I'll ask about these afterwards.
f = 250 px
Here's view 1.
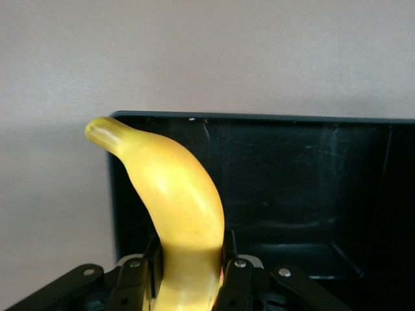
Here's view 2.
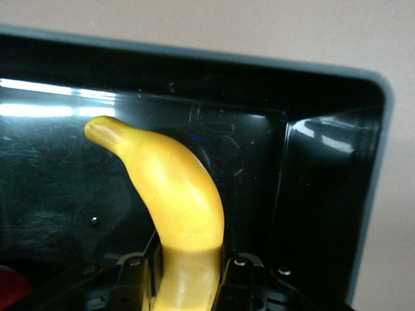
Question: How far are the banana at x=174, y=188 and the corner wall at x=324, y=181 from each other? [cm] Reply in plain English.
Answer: Approximately 9.0 centimeters.

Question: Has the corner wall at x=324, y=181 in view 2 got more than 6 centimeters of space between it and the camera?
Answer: yes

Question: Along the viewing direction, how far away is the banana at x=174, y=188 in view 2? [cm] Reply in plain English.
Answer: Around 13.0 centimeters.

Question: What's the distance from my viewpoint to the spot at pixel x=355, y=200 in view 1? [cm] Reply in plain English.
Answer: Its depth is about 32.5 centimeters.

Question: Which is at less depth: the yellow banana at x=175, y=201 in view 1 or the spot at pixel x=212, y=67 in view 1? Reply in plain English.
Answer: Pretty sure it's the yellow banana at x=175, y=201 in view 1.

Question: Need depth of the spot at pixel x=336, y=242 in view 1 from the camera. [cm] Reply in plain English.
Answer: Somewhere near 33.8 centimeters.

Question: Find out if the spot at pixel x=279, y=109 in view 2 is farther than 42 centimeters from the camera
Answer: no

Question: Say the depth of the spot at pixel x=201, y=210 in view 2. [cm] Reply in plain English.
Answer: That's 13.0 centimeters.

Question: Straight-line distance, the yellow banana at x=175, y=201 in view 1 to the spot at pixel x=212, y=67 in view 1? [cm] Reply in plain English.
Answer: Close to 20.3 centimeters.

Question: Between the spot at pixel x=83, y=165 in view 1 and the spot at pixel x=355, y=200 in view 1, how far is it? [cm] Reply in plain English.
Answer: Roughly 35.0 centimeters.

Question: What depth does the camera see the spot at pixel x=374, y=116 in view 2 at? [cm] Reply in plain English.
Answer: The spot at pixel x=374, y=116 in view 2 sits about 11.6 centimeters away.

